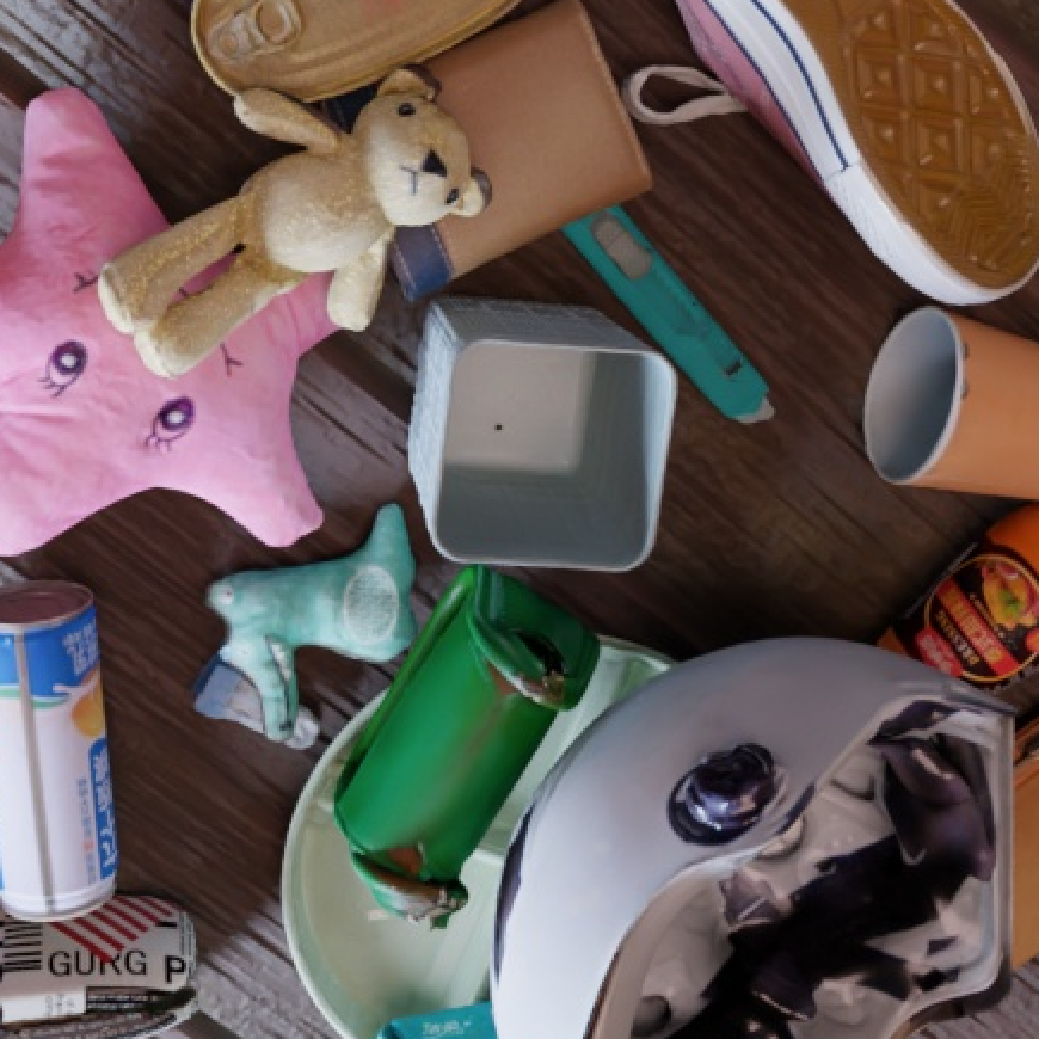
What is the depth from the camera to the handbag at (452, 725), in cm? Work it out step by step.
Edge pixels: (553, 602), (375, 903)
Actual span across the view ≈ 14.2 cm
Span in the image = √((553 − 375)² + (903 − 602)²) = 350 px
Focal length ≈ 2190 px
Distance = focal length × actual span / span in the image = 2190 × 14.2 / 350 = 88.9 cm
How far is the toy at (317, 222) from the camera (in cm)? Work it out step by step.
Edge pixels: (432, 84), (147, 369)
Actual span across the view ≈ 15.3 cm
Span in the image = √((432 − 147)² + (369 − 84)²) = 403 px
Distance = focal length × actual span / span in the image = 2190 × 15.3 / 403 = 83.1 cm
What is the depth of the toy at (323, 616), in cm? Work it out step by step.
Edge pixels: (397, 505), (201, 713)
Actual span across the view ≈ 12.2 cm
Span in the image = √((397 − 201)² + (713 − 505)²) = 286 px
Distance = focal length × actual span / span in the image = 2190 × 12.2 / 286 = 93.4 cm
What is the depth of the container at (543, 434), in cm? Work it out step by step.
Edge pixels: (541, 303), (541, 568)
Actual span across the view ≈ 10.7 cm
Span in the image = 568 − 303 = 265 px
Distance = focal length × actual span / span in the image = 2190 × 10.7 / 265 = 88.4 cm
